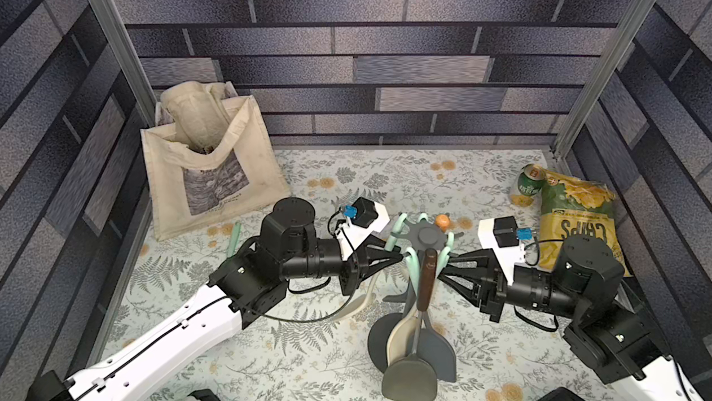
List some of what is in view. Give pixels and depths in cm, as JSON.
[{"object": "green drink can", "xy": [532, 176], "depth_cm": 102.2}]
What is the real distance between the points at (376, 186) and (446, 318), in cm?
40.1
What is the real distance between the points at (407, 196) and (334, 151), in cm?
26.7
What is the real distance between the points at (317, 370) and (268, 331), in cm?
13.7
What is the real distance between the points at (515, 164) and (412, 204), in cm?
35.1
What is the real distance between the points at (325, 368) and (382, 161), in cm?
59.9
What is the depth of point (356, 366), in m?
0.84
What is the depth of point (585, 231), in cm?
97.4
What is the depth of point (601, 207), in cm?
98.4
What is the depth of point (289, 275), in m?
0.58
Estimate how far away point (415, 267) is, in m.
0.56
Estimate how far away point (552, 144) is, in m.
1.27
